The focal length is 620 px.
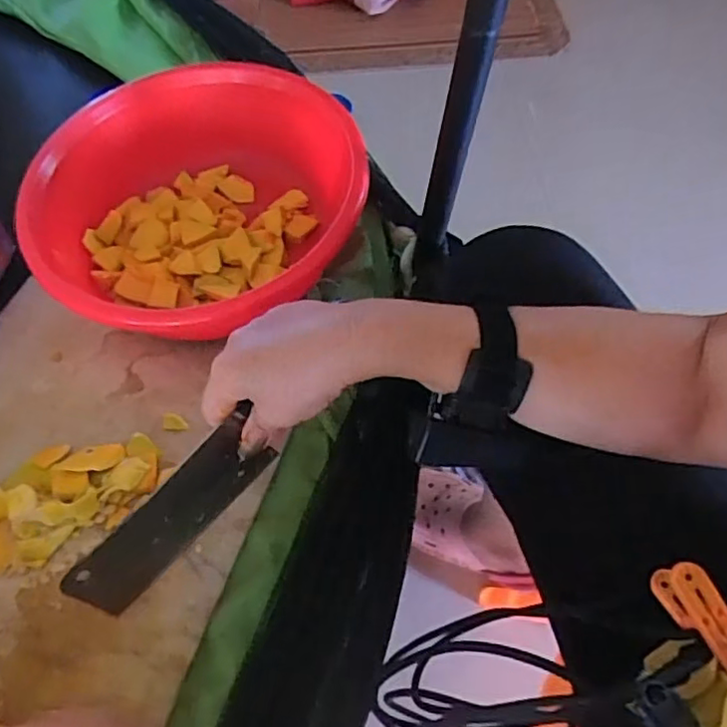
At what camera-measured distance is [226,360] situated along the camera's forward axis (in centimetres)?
38.2

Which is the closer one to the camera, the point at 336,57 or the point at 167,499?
the point at 167,499

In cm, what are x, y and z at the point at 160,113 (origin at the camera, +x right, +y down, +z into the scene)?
(-20.8, -25.7, 60.1)

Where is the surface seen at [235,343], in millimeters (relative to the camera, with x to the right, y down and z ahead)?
(-82, -14, 388)

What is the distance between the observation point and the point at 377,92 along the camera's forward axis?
4.237ft

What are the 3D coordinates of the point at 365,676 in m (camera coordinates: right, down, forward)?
(0.000, 0.221, 0.458)

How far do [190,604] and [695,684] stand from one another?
0.321m

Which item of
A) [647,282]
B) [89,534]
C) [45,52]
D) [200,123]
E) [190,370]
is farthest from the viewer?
[647,282]

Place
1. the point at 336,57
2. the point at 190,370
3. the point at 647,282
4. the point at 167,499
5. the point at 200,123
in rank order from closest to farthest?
1. the point at 167,499
2. the point at 190,370
3. the point at 200,123
4. the point at 336,57
5. the point at 647,282

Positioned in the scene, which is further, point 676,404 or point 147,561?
point 147,561

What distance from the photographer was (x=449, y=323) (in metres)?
0.363

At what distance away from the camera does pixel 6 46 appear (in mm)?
781

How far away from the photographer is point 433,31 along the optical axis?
1.252m

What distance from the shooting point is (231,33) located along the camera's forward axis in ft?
2.457

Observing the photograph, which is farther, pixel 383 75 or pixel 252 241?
pixel 383 75

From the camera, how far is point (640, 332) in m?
0.370

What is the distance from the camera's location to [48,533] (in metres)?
0.469

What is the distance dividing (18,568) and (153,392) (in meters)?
0.169

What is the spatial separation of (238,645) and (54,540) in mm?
164

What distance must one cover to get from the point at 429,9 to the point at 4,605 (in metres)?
1.302

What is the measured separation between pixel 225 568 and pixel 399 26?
116.7cm

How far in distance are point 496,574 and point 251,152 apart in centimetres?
53.8

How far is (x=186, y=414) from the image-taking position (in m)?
0.526
